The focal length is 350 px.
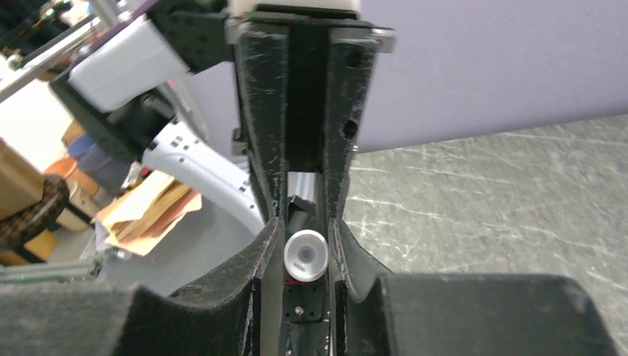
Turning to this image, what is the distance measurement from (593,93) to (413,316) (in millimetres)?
819

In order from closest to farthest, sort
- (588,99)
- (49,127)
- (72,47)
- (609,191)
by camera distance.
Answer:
1. (609,191)
2. (588,99)
3. (72,47)
4. (49,127)

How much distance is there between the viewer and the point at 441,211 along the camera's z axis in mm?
605

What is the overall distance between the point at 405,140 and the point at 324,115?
624 millimetres

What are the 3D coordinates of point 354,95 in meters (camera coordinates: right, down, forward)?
(0.019, -0.038, 0.162)

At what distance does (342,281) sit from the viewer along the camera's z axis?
3.16 inches

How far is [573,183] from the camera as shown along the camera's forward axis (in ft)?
1.869

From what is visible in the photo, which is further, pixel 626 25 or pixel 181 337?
pixel 626 25

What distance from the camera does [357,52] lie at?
0.502 feet

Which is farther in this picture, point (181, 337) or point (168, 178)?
point (168, 178)

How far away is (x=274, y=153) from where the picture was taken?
0.167 metres

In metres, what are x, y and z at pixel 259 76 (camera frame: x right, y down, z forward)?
(-0.024, -0.045, 0.156)

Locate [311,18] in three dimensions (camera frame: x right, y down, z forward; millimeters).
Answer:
(-1, -71, 156)

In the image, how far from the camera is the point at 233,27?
15.6cm

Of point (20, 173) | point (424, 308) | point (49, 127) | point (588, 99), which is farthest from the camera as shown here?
point (49, 127)

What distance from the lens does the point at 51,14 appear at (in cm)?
103.1

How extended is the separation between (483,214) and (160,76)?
520 millimetres

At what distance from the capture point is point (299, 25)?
15.3 cm

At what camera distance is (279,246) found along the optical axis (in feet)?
0.373

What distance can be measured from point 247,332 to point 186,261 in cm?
68.4

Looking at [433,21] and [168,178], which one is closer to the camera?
[433,21]

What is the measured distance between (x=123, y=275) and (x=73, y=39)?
479 mm

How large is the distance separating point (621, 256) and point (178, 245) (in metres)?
0.756
